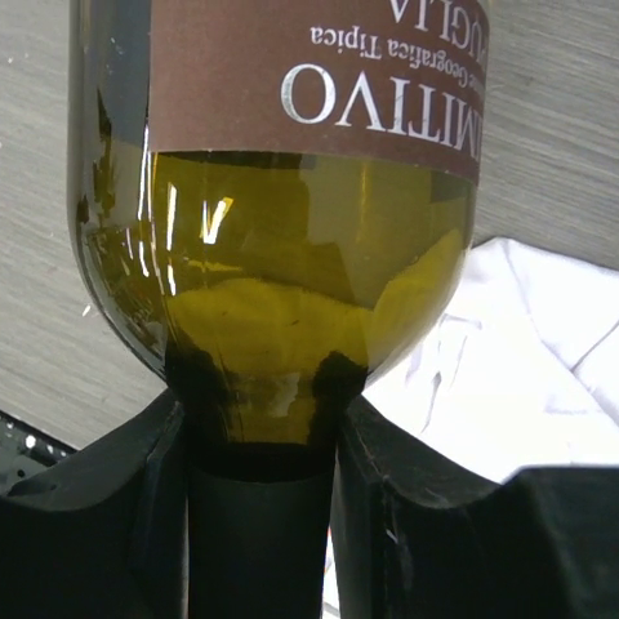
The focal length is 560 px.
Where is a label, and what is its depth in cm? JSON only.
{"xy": [346, 78], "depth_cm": 8.3}
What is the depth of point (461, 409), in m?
0.309
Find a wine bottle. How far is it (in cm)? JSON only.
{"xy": [274, 138], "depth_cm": 8.3}
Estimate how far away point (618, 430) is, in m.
0.292
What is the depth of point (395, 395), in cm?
31.8
